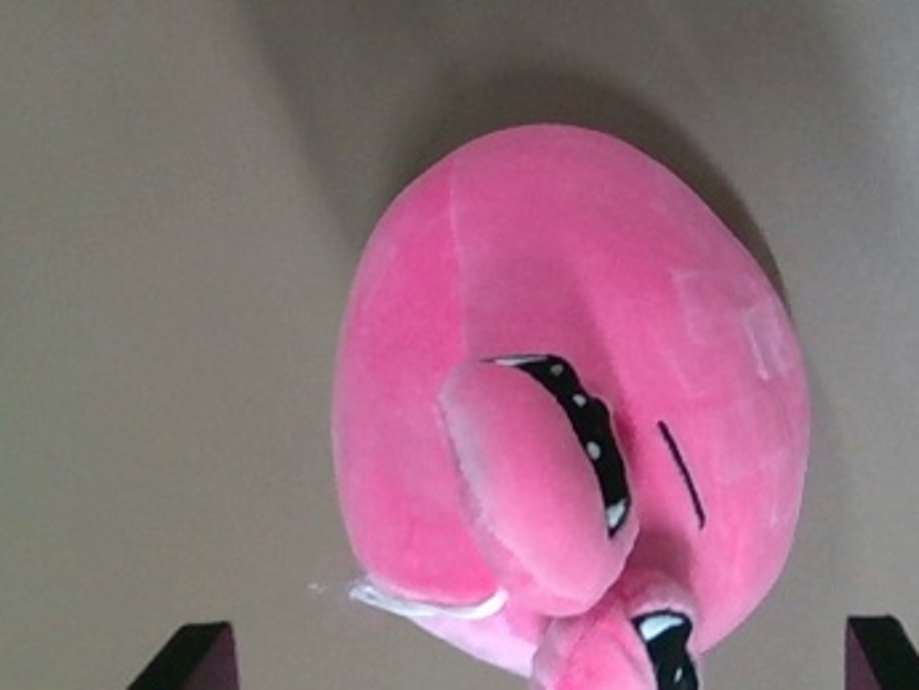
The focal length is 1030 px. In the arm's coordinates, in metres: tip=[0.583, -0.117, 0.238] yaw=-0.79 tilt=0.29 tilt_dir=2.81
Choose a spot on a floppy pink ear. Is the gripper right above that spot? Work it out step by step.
Floppy pink ear: pixel (536, 451)
Where the gripper would land: (692, 361)
Offset right in the picture ≈ -0.021 m
Offset up in the picture ≈ 0.005 m (measured parallel to the ground, though from here the point appears below the landing spot)
Picture right, in the arm's axes = (cos(yaw), sin(yaw)) = (cos(-0.79), sin(-0.79)) = (0.704, -0.710)
Picture up, in the arm's axes = (-sin(yaw), cos(yaw)) = (0.710, 0.704)
Move = offset right × picture right + offset up × picture up = -0.021 × (0.704, -0.710) + 0.005 × (0.710, 0.704) = (-0.011, 0.018) m
Target = tip + move = (0.583, -0.117) + (-0.011, 0.018) = (0.572, -0.099) m
Distance to move = √((-0.011)² + 0.018²) = 0.021 m
Lined up (within 0.02 m)? 0.021 ≥ 0.02, so no
